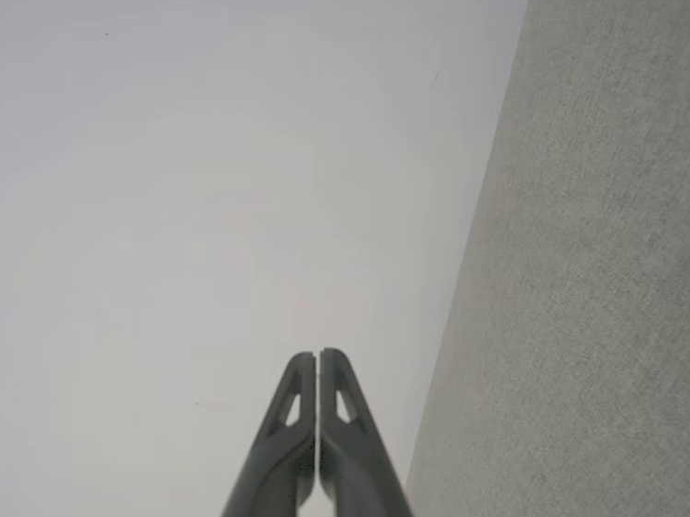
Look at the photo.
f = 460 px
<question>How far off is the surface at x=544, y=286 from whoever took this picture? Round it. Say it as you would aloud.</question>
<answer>twenty-six centimetres</answer>
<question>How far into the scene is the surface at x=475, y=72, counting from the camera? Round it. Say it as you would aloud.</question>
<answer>fifty-one centimetres</answer>
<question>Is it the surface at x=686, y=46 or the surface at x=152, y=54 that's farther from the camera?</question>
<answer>the surface at x=152, y=54</answer>
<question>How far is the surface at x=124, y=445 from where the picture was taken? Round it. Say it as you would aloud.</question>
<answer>sixty-one centimetres</answer>
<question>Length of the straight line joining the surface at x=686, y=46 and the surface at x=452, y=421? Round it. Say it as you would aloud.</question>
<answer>thirty-one centimetres</answer>
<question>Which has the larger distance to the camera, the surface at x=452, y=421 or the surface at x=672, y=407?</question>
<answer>the surface at x=452, y=421</answer>
